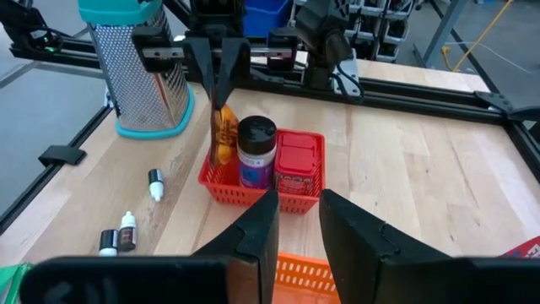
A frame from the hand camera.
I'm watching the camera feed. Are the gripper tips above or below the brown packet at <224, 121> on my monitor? below
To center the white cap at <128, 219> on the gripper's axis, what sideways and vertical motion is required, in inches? left 7.3 in, then down 5.3 in
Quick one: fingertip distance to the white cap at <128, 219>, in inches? ~11.6 in
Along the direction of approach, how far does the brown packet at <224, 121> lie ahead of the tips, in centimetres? ~19.5 cm
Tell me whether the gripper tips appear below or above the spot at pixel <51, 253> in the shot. above
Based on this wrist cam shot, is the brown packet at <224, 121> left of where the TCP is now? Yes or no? yes
